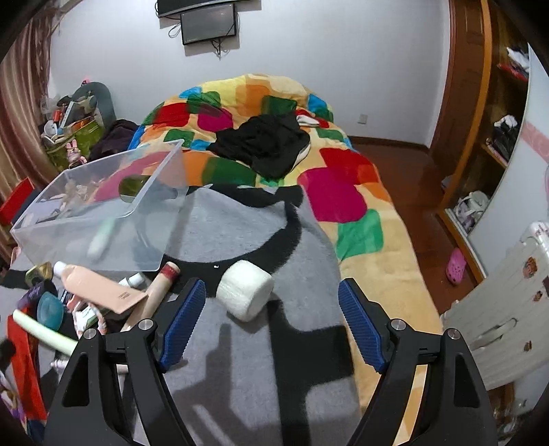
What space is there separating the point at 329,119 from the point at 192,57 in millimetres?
1202

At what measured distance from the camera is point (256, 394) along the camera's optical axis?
4.14 inches

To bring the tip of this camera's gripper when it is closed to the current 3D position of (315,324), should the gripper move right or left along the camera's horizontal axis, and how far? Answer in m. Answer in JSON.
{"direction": "right", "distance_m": 0.033}

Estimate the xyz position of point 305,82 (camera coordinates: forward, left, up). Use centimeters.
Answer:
(137.1, -28.0, 114.5)

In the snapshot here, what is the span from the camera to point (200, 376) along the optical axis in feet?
0.372

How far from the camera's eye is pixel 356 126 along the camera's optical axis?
65.88 inches

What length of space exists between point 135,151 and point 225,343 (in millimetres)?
267

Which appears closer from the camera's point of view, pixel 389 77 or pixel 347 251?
pixel 347 251

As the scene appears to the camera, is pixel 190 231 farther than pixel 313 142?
No

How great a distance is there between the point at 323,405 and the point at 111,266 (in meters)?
0.222

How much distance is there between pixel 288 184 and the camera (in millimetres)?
505

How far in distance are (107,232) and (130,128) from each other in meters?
1.022

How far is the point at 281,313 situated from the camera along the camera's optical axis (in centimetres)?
15.2

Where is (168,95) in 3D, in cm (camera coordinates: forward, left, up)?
(132.3, 81.5, 106.6)

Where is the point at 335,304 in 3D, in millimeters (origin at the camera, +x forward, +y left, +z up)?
(156, -52, -61)

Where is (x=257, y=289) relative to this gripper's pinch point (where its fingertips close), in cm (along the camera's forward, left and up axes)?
(-0.1, 0.9, -0.1)

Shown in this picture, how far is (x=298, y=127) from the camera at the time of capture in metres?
0.645

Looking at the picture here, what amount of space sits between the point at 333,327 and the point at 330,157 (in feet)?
1.617

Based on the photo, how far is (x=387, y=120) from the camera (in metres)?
1.602

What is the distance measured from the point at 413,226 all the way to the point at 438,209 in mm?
275

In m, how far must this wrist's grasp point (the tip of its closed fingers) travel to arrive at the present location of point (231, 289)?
0.026

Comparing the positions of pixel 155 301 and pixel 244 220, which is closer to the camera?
pixel 155 301

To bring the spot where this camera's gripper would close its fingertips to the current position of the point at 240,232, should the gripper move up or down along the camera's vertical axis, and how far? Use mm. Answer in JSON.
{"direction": "up", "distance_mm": 32}

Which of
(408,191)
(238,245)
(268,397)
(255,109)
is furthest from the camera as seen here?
(408,191)

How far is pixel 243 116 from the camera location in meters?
0.744

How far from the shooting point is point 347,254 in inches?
14.57

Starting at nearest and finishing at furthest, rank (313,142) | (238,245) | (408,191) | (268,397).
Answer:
(268,397) < (238,245) < (313,142) < (408,191)
